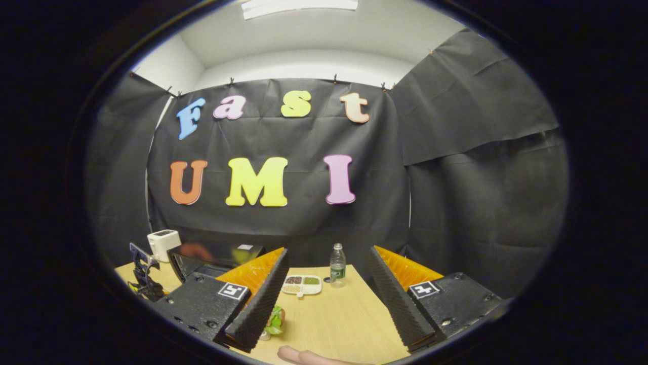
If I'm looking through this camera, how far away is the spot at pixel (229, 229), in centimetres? The depth is 76.6 centimetres.
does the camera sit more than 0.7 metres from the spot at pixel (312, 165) Yep.
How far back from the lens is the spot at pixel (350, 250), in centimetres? 89.3 centimetres from the camera.
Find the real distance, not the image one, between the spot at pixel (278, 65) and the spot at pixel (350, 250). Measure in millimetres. Looks like 1774 millimetres.
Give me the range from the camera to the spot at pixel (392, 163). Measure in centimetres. Somewhere near 100.6 centimetres.
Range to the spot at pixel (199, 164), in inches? Depth: 30.0 inches.
